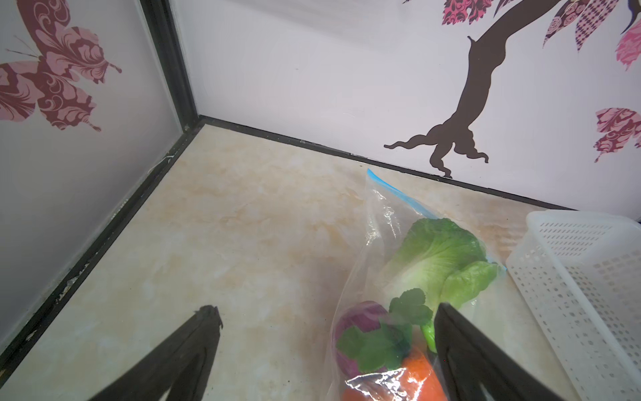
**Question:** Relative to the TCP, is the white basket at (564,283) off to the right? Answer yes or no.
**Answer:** yes

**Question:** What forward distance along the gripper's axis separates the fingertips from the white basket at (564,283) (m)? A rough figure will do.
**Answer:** 0.16 m

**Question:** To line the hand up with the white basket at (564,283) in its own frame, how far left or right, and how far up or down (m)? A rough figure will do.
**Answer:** right 0.34 m, down 0.16 m

